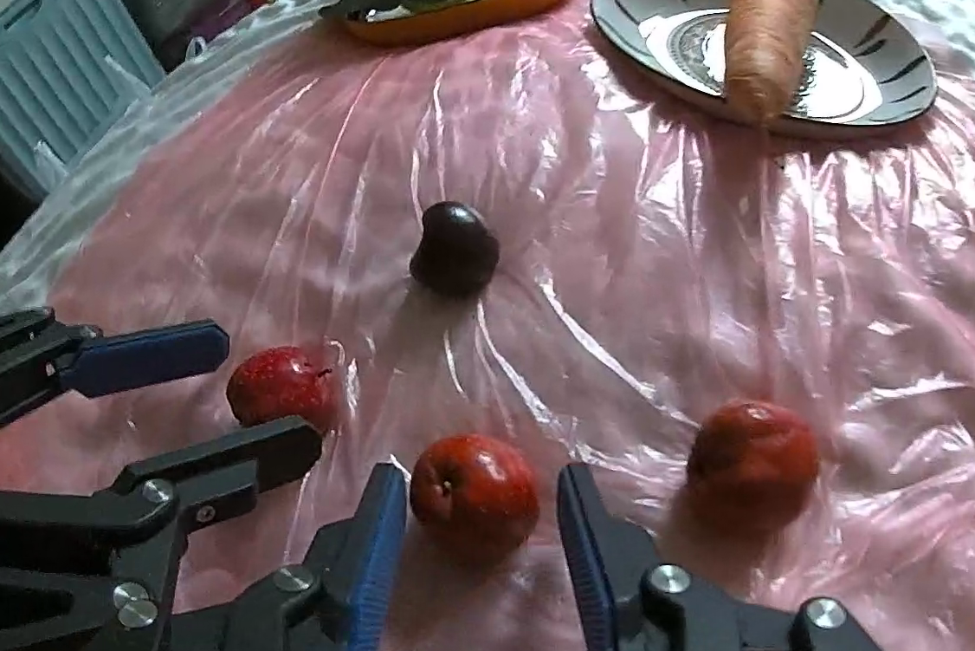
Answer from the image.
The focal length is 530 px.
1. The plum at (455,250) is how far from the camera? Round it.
16 cm
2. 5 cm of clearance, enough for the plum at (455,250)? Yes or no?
yes
